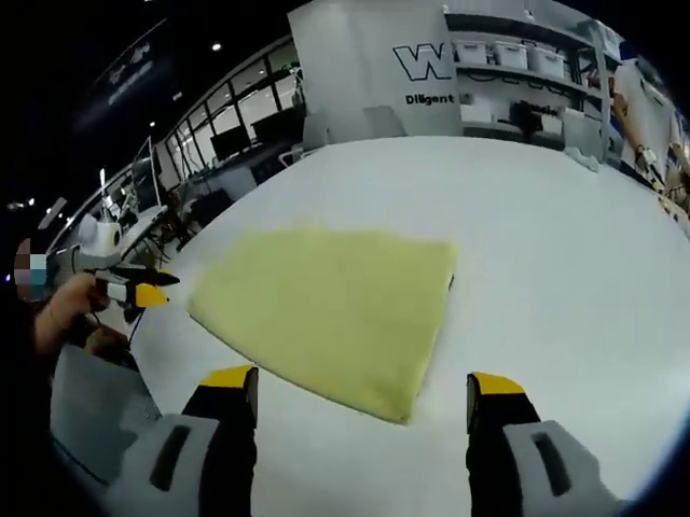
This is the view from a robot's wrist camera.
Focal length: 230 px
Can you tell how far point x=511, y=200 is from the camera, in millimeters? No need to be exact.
338

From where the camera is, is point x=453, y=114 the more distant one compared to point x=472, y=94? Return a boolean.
True

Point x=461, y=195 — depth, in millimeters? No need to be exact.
378

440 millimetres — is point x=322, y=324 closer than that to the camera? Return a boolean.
True

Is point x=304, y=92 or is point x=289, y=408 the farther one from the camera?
point x=304, y=92

